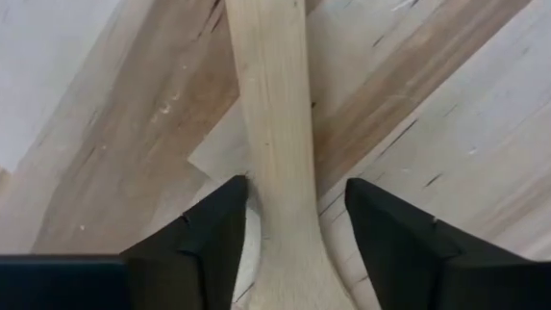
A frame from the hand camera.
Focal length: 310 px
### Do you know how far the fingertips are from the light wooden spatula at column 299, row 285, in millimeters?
33

